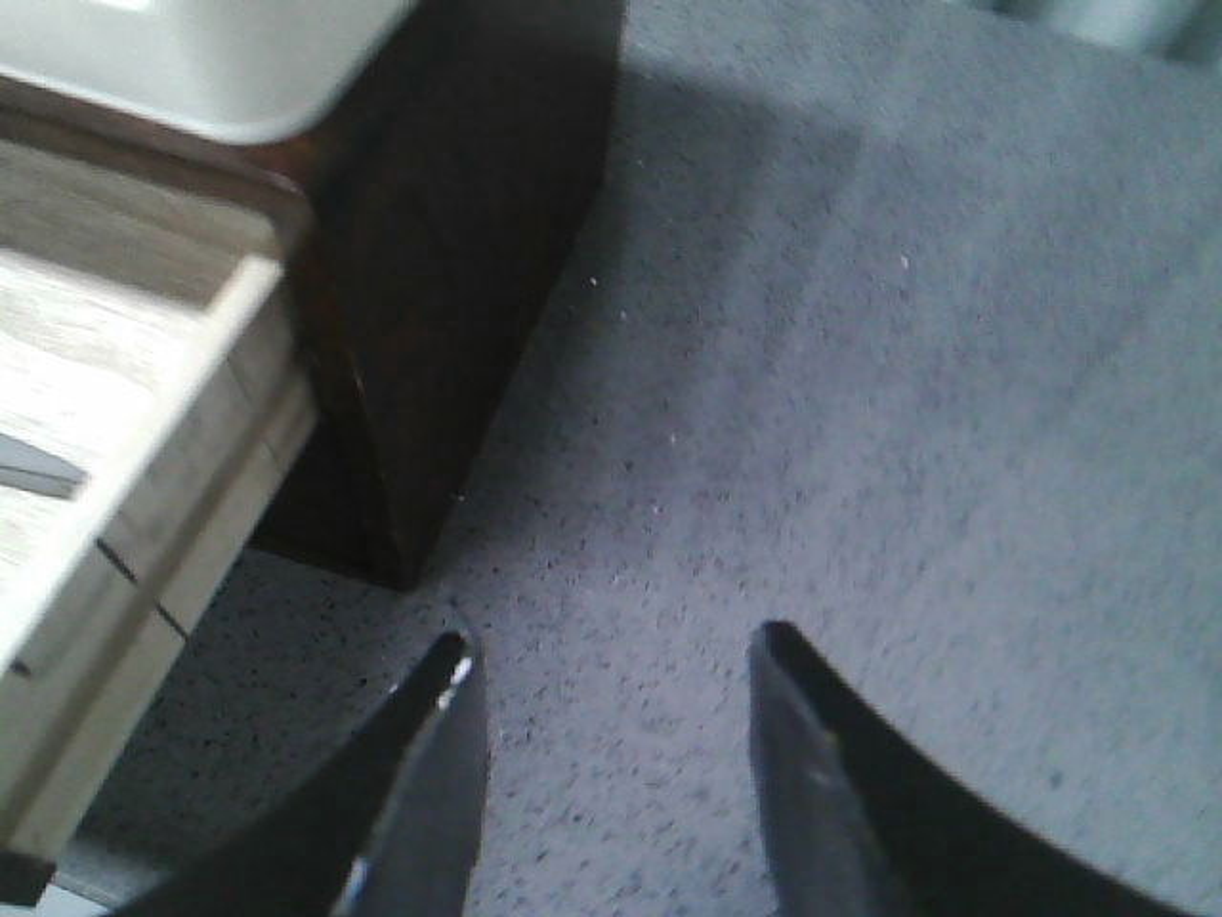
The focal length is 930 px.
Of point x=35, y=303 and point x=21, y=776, point x=35, y=303 is lower.
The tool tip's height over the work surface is 221 millimeters.
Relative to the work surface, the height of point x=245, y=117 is 212 millimeters.
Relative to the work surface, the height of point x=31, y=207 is 162 millimeters.
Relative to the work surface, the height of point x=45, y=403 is 122 millimeters.
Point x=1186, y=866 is 0 millimeters above the work surface.
